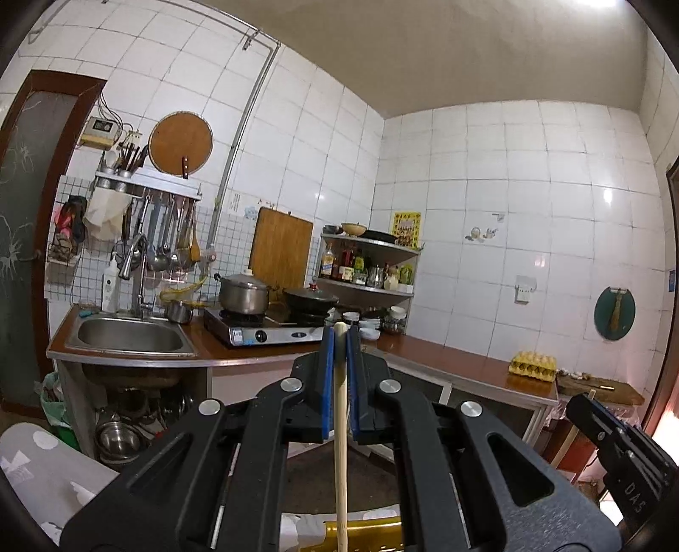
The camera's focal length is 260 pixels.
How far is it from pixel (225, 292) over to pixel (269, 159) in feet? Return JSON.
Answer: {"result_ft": 3.0}
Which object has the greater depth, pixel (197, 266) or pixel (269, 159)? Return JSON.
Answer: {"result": "pixel (269, 159)"}
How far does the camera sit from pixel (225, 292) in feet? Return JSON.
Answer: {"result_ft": 3.6}
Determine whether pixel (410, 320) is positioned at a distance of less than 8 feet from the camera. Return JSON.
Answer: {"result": true}
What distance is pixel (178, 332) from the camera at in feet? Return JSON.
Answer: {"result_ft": 3.2}
